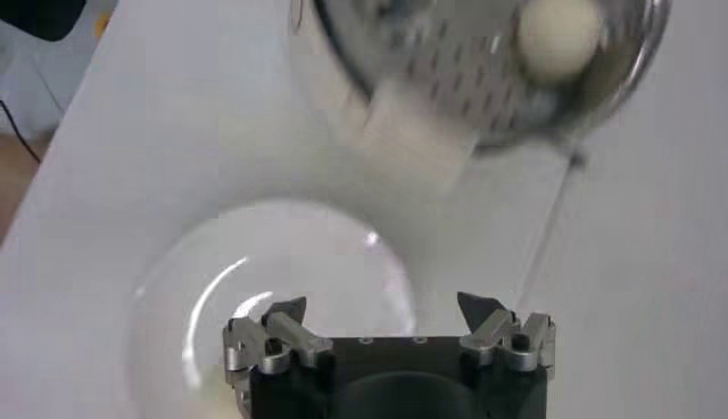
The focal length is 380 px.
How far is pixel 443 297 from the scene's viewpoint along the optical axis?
496 mm

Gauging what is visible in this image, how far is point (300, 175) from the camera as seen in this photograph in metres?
0.428

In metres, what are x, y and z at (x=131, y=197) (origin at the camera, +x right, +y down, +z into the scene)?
(-0.236, -0.019, 0.373)

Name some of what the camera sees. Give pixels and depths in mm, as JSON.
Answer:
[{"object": "plate", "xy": [283, 246], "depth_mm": 417}, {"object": "steamer", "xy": [592, 92], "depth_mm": 322}]

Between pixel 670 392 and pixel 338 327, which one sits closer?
pixel 338 327

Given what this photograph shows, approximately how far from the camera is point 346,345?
0.161m

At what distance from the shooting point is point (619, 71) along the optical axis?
311 mm

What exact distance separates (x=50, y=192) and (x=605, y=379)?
2.380ft

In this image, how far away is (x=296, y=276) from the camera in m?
0.426

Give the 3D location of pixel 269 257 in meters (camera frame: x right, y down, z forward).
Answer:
(-0.108, 0.045, 0.413)

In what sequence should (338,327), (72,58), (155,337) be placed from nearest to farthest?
1. (155,337)
2. (338,327)
3. (72,58)

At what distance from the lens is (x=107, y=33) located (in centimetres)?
36.1

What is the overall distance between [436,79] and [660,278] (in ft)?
1.622

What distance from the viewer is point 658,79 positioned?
0.523m

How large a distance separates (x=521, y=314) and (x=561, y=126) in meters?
0.313

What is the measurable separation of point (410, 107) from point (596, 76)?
0.197 m

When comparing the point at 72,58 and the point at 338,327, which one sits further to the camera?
the point at 72,58

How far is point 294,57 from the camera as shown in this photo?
0.420 m
